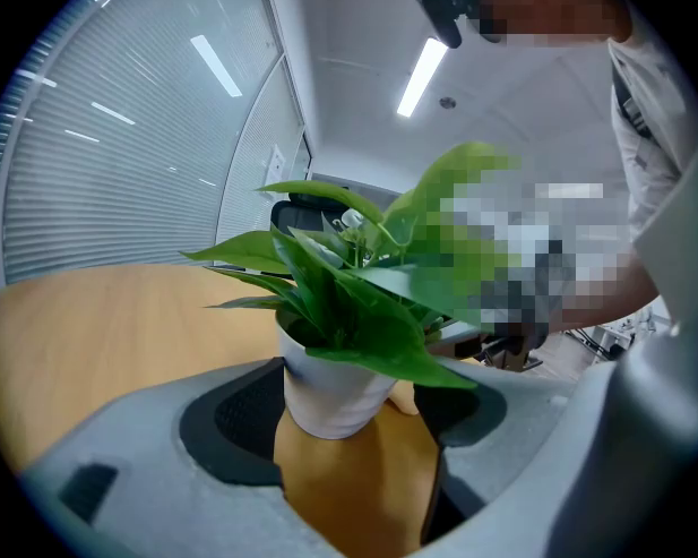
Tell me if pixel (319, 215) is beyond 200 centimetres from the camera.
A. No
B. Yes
A
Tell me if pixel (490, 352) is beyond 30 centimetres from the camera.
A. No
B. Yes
A
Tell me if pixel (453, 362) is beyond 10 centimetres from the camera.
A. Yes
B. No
B
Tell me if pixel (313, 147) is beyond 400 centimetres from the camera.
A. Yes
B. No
B
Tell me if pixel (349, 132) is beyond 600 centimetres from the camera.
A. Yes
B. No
B
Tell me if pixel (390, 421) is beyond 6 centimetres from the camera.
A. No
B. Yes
B
